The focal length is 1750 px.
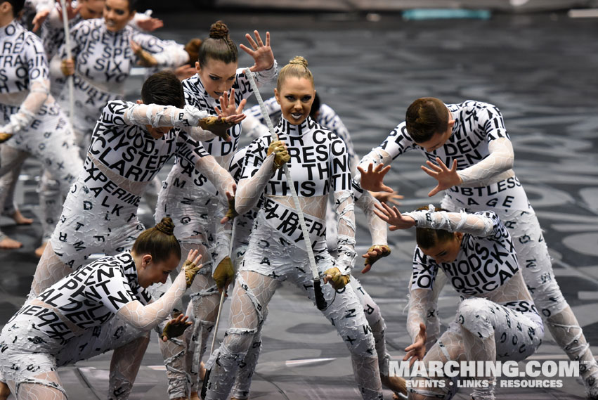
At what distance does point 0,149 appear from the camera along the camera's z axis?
14523mm

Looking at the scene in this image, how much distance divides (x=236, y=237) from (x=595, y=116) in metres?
16.6

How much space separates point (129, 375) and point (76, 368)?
1786mm

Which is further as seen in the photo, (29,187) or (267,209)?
(29,187)

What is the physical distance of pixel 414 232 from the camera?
16531mm

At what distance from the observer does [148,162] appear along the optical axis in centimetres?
966

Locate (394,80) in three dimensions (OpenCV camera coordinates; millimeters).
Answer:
(1670, -2088, 30594)

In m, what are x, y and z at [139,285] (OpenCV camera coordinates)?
(-0.79, 0.42, 8.70)

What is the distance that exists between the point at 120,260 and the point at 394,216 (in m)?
1.37

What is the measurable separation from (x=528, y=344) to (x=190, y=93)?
7.95 feet

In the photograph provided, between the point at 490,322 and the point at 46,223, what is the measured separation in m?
6.65

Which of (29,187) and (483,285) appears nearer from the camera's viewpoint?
(483,285)

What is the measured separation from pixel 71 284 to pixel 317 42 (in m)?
29.1

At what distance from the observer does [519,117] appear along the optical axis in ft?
84.2

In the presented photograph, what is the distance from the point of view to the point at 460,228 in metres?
9.08

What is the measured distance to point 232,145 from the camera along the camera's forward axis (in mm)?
10734

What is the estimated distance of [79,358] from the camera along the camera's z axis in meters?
9.02

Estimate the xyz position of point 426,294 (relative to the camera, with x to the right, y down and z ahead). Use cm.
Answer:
(72, 53, 994)

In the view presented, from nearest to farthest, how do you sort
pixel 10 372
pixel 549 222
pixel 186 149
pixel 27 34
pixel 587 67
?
pixel 10 372
pixel 186 149
pixel 27 34
pixel 549 222
pixel 587 67

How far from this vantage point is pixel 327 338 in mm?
12031

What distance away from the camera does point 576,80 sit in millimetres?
30984

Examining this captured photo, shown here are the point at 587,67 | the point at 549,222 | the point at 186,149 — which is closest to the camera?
the point at 186,149

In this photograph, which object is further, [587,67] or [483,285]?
[587,67]
